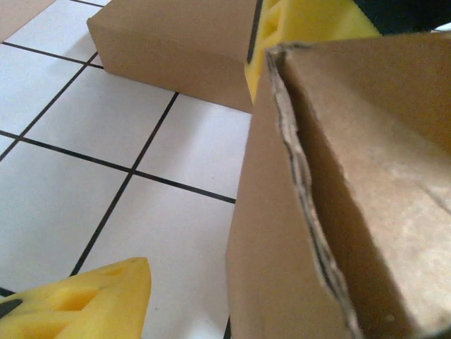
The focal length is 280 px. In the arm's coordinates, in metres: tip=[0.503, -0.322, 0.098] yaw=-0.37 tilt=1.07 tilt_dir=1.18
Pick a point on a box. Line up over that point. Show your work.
Box: pixel (185, 47)
Going straight down, the gripper lands at: (222, 312)
Error right in the image ~ -0.030 m
Error up in the image ~ 0.178 m
Image right, in the arm's axes = (cos(yaw), sin(yaw)) = (cos(-0.37), sin(-0.37)) = (0.932, -0.362)
Image up, in the arm's axes = (-sin(yaw), cos(yaw)) = (0.362, 0.932)
Move = error right * image right + error up * image up = -0.030 * (0.932, -0.362) + 0.178 * (0.362, 0.932) = (0.036, 0.177) m
New position = tip + move = (0.503, -0.322) + (0.036, 0.177) = (0.539, -0.145) m
Distance to move = sqrt(0.036**2 + 0.177**2) = 0.181 m
Lined up before moving (within 0.02 m)? 0.181 >= 0.02, so no
